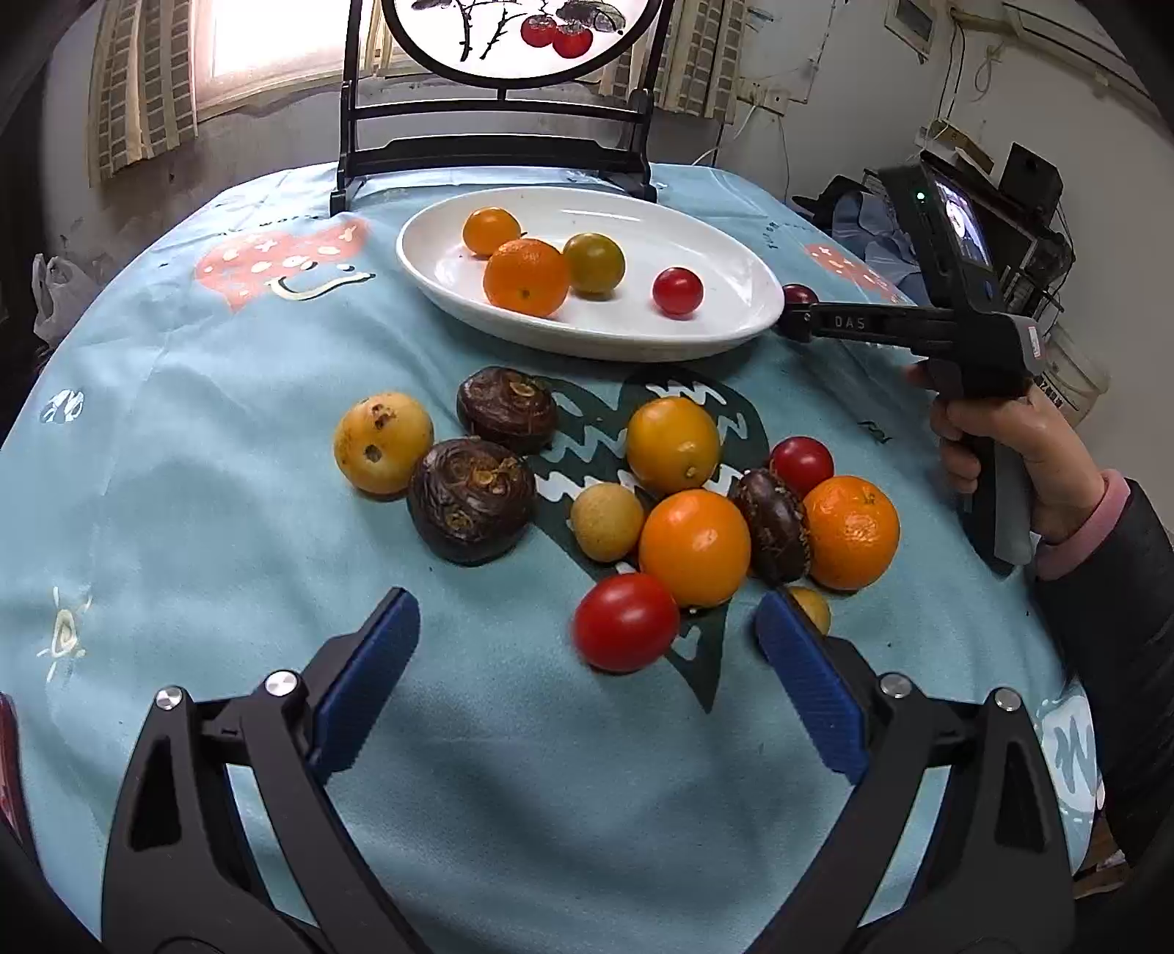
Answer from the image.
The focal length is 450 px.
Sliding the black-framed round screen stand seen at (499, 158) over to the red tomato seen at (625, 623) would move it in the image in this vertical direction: down.
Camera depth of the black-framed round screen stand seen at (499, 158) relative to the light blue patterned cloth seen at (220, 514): farther.
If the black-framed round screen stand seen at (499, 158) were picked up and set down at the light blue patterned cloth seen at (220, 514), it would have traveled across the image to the left.
